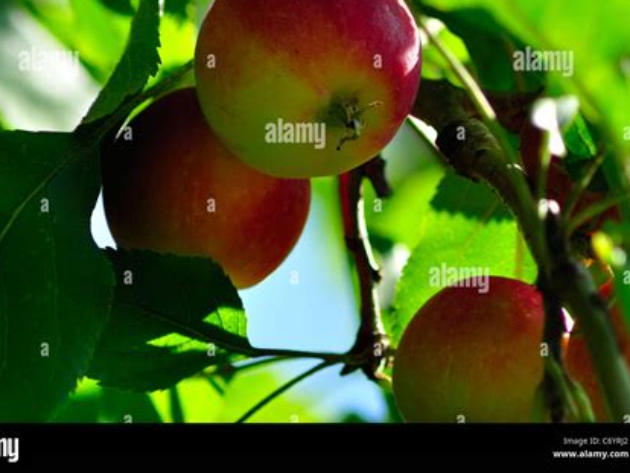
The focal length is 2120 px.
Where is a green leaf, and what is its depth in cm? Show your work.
Location: (460, 247)
Opposite edges: (388, 315), (502, 206)
Size in pixels = √((502 - 388)² + (315 - 206)²) = 158 px
Physical size ≈ 4.8 cm
Depth = focal length × physical size / size in pixels = 2120 × 4.8 / 158 = 64.4 cm
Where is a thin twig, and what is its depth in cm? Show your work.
Location: (364, 263)
Opposite edges: (358, 168), (373, 379)
Size in pixels = √((373 - 358)² + (379 - 168)²) = 212 px
Physical size ≈ 6.1 cm
Depth = focal length × physical size / size in pixels = 2120 × 6.1 / 212 = 61.0 cm
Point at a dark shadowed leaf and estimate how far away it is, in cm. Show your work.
Location: (168, 321)
Opposite edges: (90, 368), (232, 285)
Size in pixels = √((232 - 90)² + (368 - 285)²) = 164 px
Physical size ≈ 4.4 cm
Depth = focal length × physical size / size in pixels = 2120 × 4.4 / 164 = 56.9 cm
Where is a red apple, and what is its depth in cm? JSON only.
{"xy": [308, 64], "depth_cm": 52.4}
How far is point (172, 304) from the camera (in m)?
0.571
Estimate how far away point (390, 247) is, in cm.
77.5
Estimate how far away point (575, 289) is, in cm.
45.6
